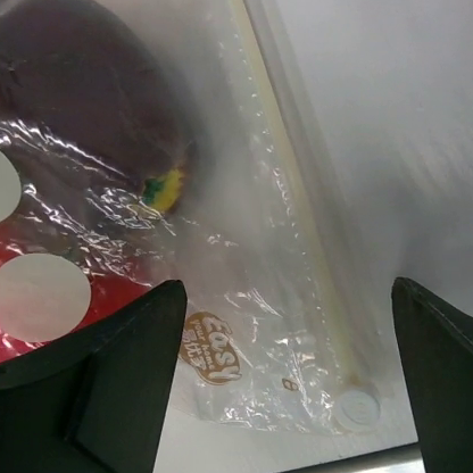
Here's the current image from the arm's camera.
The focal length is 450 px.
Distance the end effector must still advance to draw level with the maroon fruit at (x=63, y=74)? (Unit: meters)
0.030 meters
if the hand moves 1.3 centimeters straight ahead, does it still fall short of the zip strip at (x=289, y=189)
Yes
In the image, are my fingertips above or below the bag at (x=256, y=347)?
Above
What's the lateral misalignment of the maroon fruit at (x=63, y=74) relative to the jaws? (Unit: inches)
2.5 inches left
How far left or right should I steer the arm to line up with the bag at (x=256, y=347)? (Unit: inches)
0.5 inches left
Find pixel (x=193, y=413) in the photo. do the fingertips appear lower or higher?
Higher
